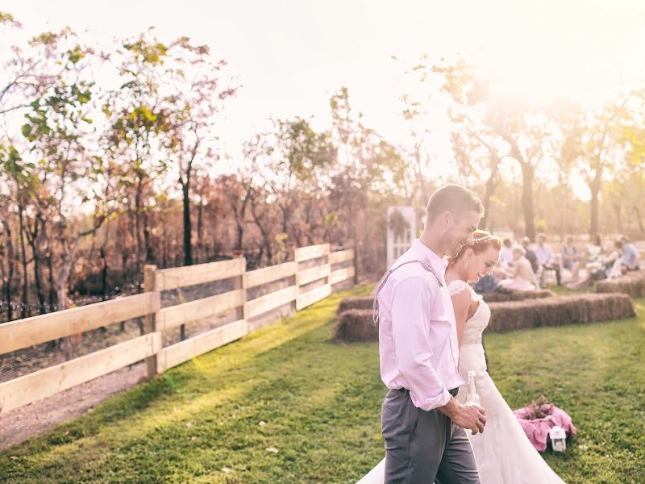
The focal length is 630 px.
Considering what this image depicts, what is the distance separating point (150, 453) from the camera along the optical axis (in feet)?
17.2

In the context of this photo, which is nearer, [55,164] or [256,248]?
[55,164]

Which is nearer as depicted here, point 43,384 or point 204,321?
point 43,384

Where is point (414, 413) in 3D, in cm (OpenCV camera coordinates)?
(35, 66, 241)

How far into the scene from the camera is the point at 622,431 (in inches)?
210

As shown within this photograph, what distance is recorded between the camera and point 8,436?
5.71m

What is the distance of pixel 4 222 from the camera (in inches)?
588

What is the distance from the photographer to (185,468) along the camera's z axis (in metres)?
4.94

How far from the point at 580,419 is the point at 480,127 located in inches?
843

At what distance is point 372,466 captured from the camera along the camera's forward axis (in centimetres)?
488

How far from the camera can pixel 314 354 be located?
9005mm

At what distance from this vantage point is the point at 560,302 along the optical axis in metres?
10.8

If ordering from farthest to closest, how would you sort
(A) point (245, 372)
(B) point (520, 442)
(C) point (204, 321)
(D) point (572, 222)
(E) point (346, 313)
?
(D) point (572, 222) > (C) point (204, 321) > (E) point (346, 313) > (A) point (245, 372) > (B) point (520, 442)

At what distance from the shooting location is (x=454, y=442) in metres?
2.66

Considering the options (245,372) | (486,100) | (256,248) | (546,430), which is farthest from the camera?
(256,248)

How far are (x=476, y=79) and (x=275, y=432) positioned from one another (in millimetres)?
20588

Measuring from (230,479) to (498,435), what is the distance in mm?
2043

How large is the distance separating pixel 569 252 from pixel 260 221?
43.1 ft

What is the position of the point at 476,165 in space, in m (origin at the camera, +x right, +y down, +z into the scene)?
(7.98, -3.96, 32.55)

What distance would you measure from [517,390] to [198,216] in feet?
66.1

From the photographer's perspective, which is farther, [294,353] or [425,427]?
[294,353]

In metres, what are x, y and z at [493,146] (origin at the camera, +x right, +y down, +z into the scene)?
(7.46, -4.16, 27.27)

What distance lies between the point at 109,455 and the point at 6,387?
1023 millimetres
